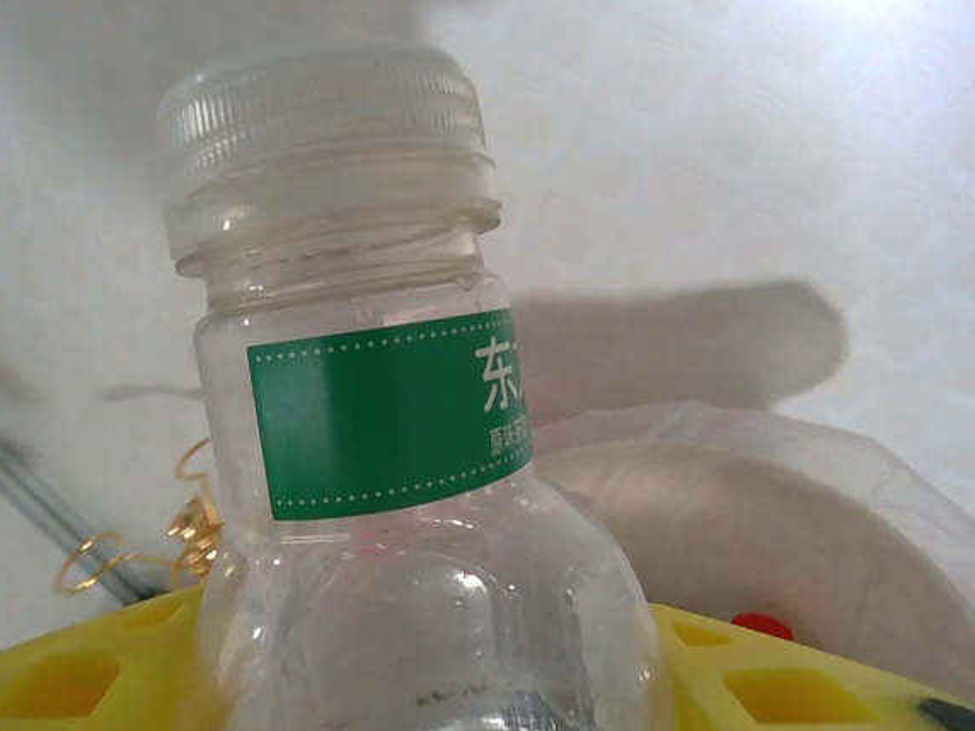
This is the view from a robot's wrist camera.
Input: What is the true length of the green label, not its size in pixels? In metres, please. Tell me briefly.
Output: around 0.03 m
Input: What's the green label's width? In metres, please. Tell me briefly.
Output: 0.02 m, roughly.
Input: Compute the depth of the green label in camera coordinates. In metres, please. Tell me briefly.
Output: 0.07 m.
